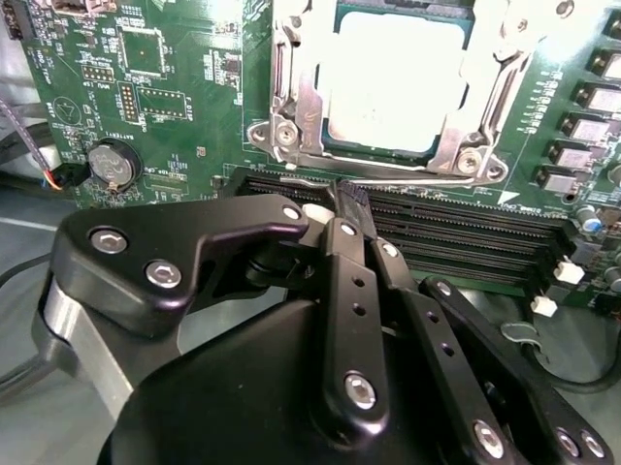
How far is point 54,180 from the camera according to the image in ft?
0.540

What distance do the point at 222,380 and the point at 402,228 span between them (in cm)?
12.2

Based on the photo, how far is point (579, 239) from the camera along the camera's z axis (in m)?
0.148

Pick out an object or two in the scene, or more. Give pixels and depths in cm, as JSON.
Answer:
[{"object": "cpu", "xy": [393, 81], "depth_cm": 12.8}]

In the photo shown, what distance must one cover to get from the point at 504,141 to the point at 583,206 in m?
0.045

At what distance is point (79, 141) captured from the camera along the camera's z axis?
17.2 centimetres

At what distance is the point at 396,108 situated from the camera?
5.22 inches

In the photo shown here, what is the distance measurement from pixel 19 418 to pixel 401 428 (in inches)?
4.91

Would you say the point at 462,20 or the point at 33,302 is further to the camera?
the point at 33,302

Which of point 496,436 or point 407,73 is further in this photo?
point 407,73

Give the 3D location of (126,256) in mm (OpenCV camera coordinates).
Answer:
(-35, 5, 73)

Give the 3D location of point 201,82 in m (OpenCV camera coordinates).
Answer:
(-0.041, -0.057, 0.146)

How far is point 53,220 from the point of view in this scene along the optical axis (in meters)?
0.202

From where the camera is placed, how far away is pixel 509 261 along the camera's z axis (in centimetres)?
16.8

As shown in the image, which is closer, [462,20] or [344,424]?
[344,424]

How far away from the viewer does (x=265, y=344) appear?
0.074 meters

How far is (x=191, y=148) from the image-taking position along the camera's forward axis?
16.5 centimetres

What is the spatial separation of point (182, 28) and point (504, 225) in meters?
0.147
